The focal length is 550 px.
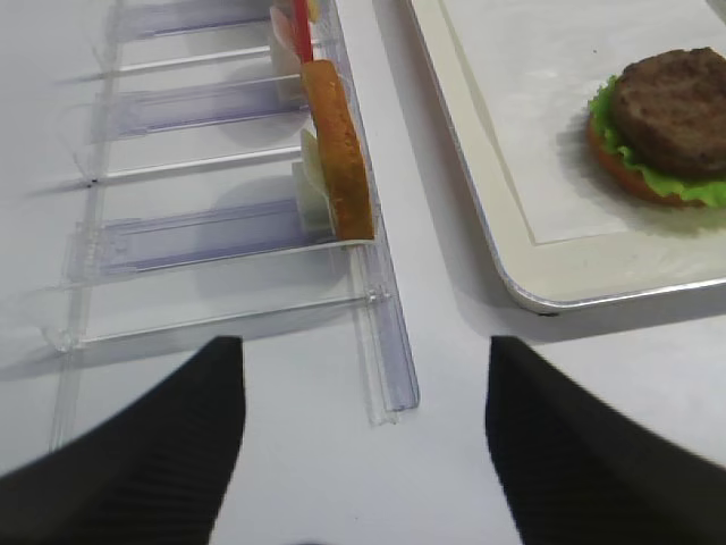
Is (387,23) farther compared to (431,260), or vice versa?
(387,23)

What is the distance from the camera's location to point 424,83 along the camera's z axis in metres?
0.402

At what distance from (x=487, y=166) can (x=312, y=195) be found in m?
0.120

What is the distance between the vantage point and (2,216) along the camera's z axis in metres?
0.357

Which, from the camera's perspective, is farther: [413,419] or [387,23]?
[387,23]

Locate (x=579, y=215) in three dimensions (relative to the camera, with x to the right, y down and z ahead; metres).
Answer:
(0.129, -0.019, 0.336)

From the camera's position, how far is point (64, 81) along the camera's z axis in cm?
41.5

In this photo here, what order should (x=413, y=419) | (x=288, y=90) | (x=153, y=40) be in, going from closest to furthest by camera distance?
(x=413, y=419) → (x=288, y=90) → (x=153, y=40)

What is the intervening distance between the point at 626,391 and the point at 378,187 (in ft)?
0.595

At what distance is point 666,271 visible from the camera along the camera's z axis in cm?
31.2

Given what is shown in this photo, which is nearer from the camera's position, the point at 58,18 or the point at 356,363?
the point at 356,363

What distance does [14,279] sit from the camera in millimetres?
333

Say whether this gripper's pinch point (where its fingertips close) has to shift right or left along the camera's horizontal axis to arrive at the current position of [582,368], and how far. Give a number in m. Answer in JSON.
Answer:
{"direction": "right", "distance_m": 0.113}

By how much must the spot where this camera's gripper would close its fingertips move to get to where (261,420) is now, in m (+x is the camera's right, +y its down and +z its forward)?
(-0.053, 0.061, 0.164)

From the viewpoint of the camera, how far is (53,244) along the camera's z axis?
0.344 m

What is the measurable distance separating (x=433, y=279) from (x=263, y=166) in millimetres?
139

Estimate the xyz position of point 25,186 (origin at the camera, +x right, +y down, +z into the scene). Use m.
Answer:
(-0.222, -0.039, 0.367)

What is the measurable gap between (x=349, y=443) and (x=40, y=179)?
10.47 inches

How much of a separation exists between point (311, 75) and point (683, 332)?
0.238 meters

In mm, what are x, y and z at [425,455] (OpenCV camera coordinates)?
(30, 102, 273)

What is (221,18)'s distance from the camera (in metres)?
0.442

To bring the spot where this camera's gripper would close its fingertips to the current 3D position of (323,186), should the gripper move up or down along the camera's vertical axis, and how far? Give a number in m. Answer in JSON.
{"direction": "up", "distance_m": 0.059}

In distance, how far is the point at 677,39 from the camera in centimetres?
41.1

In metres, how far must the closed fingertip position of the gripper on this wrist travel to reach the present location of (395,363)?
0.179

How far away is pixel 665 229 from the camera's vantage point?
0.327 metres

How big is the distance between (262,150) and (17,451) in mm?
220

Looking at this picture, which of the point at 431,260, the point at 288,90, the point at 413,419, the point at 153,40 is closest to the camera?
the point at 413,419
